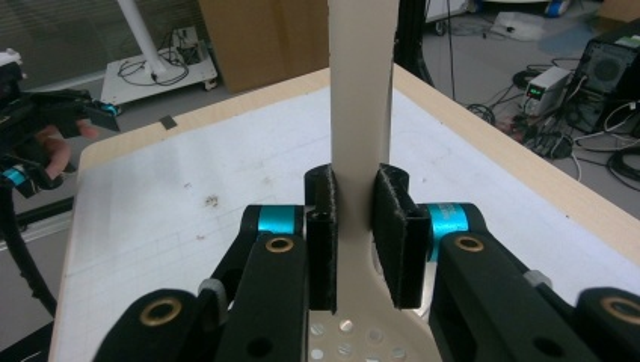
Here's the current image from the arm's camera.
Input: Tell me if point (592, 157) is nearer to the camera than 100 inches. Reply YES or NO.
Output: YES
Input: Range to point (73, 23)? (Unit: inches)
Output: Approximately 82.6 inches
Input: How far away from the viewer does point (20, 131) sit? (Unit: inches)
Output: Approximately 13.3 inches
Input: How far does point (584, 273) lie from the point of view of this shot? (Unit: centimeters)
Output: Approximately 29.3 centimeters
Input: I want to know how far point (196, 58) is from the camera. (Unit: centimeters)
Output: Approximately 212.3 centimeters
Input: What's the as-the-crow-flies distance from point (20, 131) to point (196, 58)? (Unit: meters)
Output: Approximately 1.995 meters
